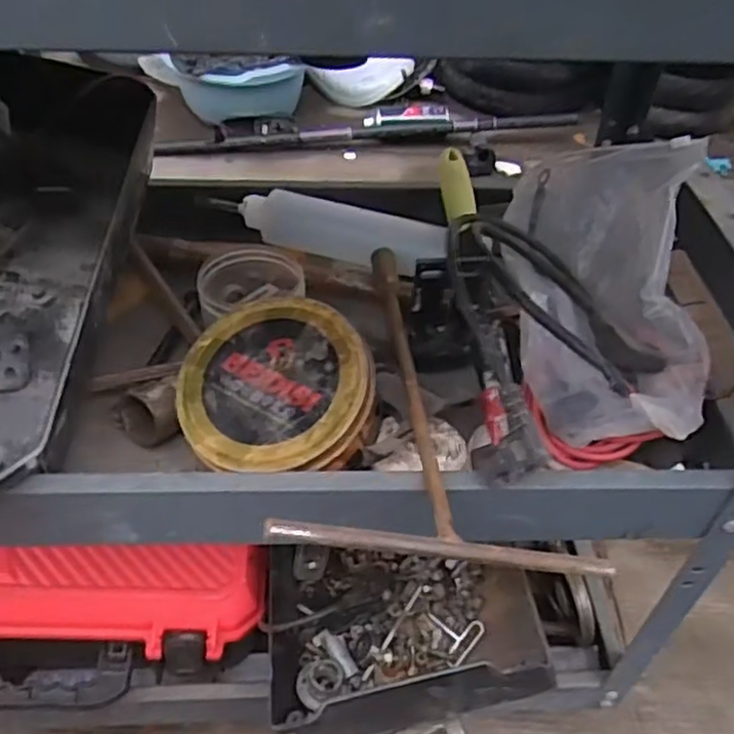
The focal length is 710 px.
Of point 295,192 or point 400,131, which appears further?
point 400,131

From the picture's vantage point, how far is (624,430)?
437mm

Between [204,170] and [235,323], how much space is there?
1139 mm

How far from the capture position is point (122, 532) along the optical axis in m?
0.427

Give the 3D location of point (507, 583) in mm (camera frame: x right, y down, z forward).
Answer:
(124, 191, 621)

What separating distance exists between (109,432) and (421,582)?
299mm

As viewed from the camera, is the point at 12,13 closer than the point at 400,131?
Yes

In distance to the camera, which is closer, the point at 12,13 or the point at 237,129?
the point at 12,13

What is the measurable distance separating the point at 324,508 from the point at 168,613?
16.9cm

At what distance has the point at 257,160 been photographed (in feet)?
5.087

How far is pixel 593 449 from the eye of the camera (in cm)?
47.0

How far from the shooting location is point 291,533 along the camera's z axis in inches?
13.25

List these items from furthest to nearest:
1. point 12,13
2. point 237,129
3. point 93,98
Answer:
point 237,129 > point 93,98 > point 12,13

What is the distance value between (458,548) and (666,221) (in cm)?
29.0

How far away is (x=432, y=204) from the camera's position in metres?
0.623

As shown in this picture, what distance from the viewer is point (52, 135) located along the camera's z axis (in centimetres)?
55.2

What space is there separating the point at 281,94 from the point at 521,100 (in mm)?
571

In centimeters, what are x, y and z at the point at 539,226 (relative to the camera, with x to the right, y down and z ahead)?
(14.1, -11.5, 57.6)

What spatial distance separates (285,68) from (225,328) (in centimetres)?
124.8

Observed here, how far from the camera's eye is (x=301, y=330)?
1.513 feet

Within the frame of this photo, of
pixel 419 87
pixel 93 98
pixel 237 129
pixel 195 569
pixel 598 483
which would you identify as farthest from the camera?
pixel 419 87

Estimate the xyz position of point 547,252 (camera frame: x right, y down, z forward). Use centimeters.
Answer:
(14.3, -9.0, 55.9)

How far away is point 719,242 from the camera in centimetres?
49.7
